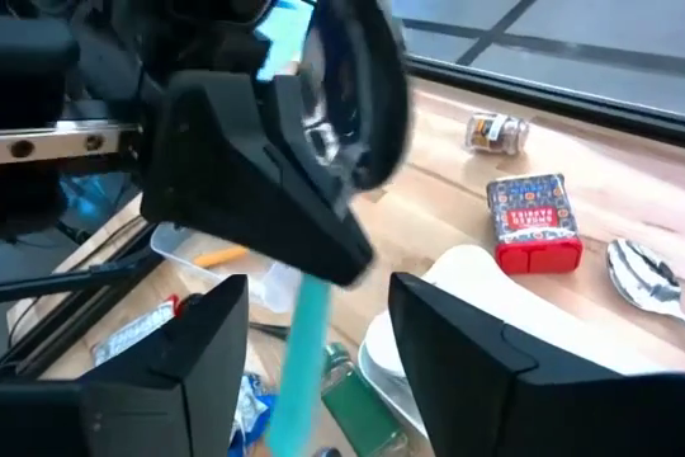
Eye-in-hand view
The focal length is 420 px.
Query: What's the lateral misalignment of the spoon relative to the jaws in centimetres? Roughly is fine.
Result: right 27cm
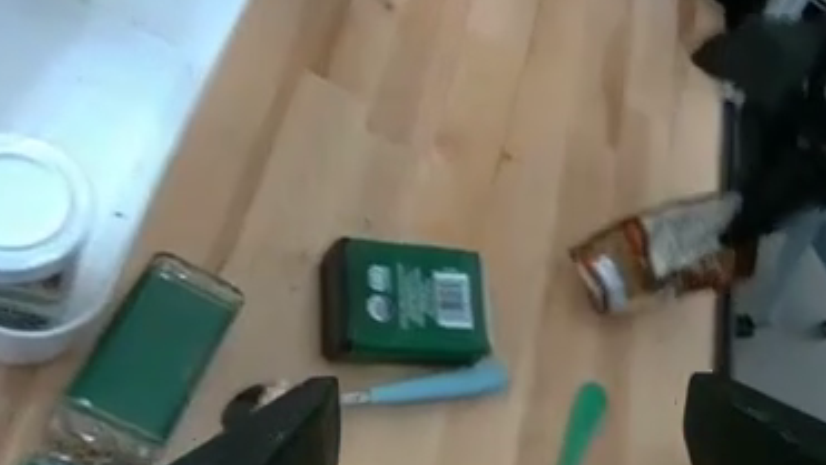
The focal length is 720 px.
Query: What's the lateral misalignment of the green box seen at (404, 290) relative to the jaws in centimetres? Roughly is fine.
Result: left 3cm
